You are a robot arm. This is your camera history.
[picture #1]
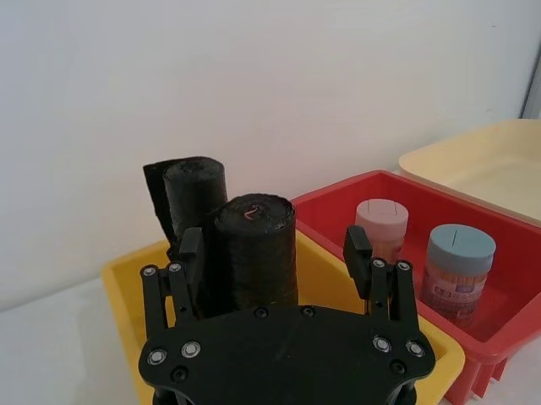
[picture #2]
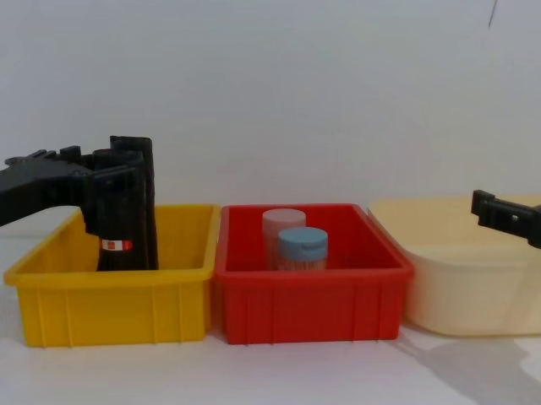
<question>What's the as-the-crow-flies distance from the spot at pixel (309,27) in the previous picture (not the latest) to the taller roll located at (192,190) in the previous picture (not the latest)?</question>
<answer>Roughly 0.329 metres.</answer>
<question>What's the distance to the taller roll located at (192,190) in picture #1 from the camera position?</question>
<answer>Close to 0.203 metres.</answer>
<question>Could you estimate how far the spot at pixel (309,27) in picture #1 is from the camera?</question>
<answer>0.427 metres.</answer>
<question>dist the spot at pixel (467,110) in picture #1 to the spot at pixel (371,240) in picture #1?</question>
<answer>approx 0.569 metres</answer>
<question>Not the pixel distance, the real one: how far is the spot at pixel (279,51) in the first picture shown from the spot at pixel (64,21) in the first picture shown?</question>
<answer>I'd say 0.230 metres.</answer>
